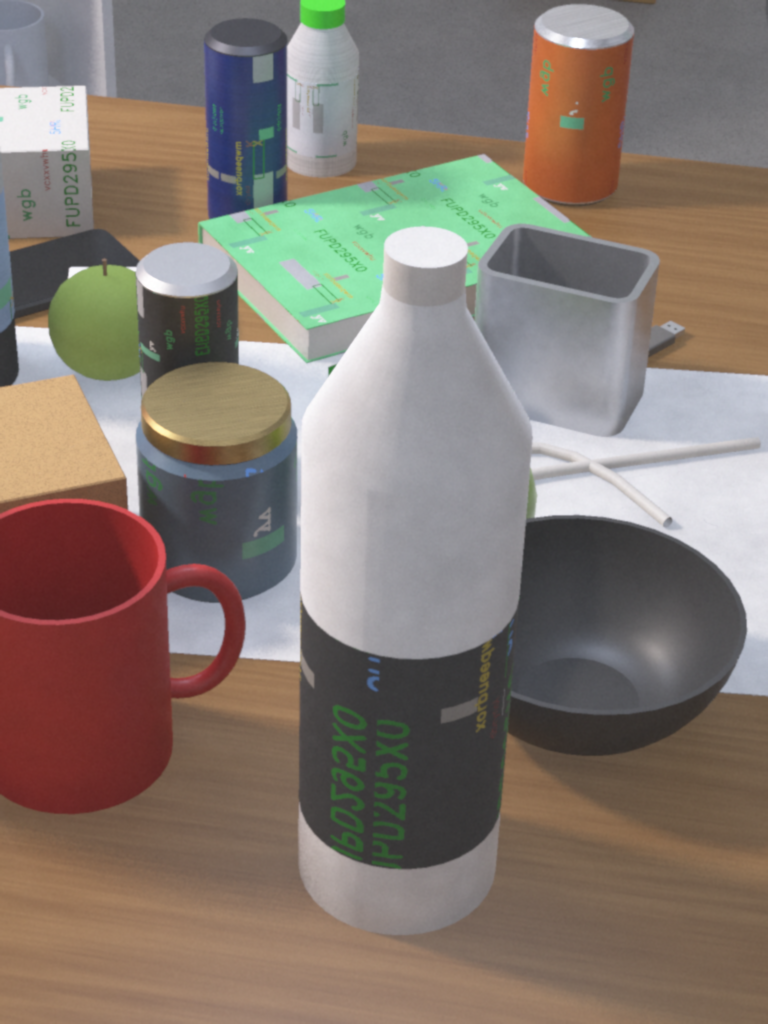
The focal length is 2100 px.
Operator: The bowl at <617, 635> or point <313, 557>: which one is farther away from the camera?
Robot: bowl at <617, 635>
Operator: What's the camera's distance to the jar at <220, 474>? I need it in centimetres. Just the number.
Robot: 102.7
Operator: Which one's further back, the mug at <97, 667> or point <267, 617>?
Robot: point <267, 617>
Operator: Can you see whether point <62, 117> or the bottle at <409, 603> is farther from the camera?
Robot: point <62, 117>
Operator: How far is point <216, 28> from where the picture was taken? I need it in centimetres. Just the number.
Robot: 133.7
